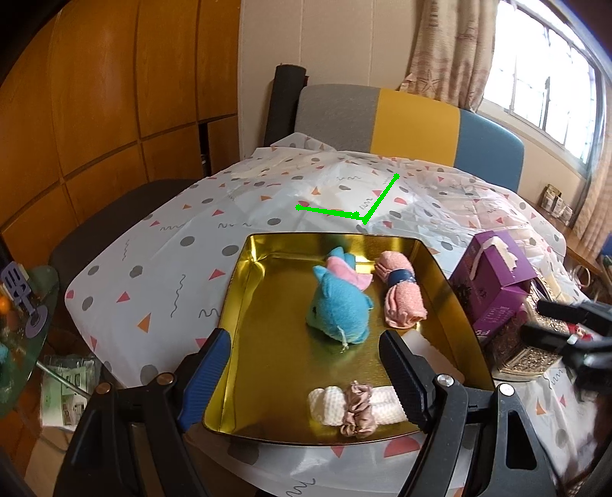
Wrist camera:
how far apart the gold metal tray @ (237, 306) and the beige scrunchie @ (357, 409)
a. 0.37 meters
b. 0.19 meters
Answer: b.
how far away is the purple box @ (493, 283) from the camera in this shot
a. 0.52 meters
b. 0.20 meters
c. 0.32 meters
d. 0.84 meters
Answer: b.
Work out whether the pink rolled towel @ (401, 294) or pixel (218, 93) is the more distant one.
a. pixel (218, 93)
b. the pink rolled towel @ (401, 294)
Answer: a.
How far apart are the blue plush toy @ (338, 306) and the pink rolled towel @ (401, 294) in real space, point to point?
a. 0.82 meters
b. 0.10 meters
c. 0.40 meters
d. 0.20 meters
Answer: b.
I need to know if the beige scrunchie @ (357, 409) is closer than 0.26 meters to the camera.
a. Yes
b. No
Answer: a.
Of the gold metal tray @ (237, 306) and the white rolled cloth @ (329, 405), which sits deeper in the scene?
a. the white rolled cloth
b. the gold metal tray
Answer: b.
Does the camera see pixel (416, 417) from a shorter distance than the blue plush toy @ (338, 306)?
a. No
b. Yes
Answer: b.
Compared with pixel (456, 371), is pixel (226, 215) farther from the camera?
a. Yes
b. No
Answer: a.
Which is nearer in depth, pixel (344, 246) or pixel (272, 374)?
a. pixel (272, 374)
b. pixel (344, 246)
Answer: a.
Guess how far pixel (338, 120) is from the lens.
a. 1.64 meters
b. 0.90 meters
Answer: b.
